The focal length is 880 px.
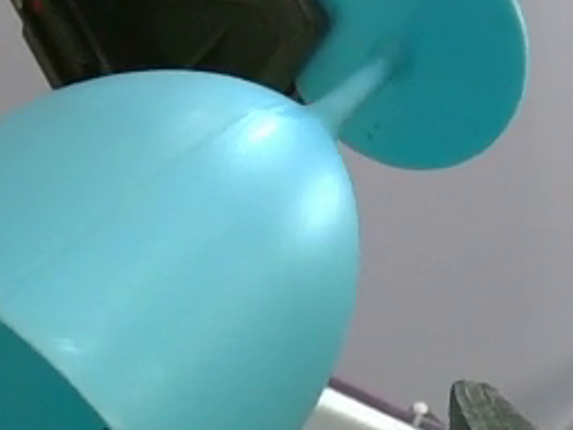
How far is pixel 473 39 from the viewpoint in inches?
9.02

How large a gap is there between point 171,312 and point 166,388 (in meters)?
0.011

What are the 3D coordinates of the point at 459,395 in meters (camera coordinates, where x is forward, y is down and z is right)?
(0.132, 0.028, 0.027)

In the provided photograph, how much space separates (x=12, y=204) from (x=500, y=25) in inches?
5.62

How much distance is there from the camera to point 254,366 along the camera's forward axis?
0.134 m

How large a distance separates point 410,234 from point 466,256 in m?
0.059

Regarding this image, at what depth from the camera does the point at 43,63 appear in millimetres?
324

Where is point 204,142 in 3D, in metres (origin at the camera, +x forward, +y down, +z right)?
(0.148, -0.012, -0.013)

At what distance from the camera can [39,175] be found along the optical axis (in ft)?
0.428

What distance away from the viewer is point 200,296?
12.8cm

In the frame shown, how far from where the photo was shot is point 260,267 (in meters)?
0.139

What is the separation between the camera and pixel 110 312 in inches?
4.56

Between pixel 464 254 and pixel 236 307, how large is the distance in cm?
67.4

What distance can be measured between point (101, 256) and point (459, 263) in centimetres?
68.9

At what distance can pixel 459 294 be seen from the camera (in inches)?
31.04

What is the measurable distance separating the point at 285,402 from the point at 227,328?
0.021m

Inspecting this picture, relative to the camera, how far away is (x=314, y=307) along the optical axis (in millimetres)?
150

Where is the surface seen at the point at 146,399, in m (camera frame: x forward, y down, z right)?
(0.113, 0.024, -0.018)

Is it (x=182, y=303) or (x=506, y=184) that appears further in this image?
(x=506, y=184)
